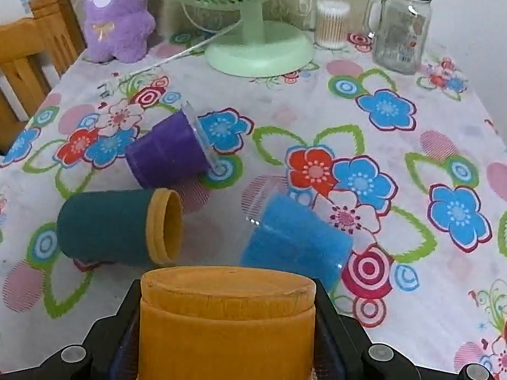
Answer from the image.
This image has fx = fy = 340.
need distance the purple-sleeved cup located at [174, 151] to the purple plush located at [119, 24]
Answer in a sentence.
They're about 324 mm apart.

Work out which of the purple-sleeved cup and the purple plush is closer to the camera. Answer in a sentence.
That would be the purple-sleeved cup.

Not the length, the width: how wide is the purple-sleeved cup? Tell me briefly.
Maybe 79 mm.

